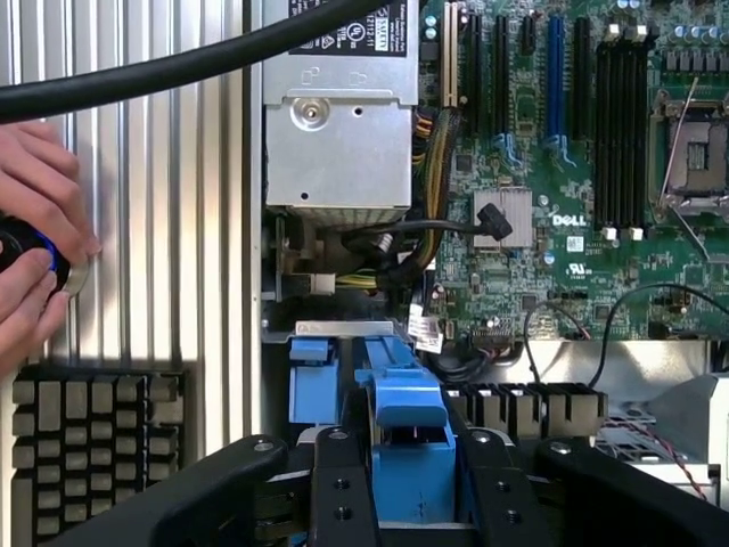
> farther from camera: the disk at (407, 416) than the surface at (253, 117)?
no
> Pick the farther one: the surface at (401, 18) or the surface at (56, 417). Answer in a sentence.
That's the surface at (56, 417).
> I wonder if the surface at (401, 300) is further away from the camera than the surface at (452, 362).
no
> Range to the surface at (568, 325)? Answer in a sentence.
The camera is 350 mm from the surface at (568, 325).
> Tell me the distance from the camera to the surface at (268, 202). Tell me briefly.
Around 192 mm.
> What's the 3D distance the surface at (253, 117) to the disk at (407, 416)? Tell me briefly.
137 mm
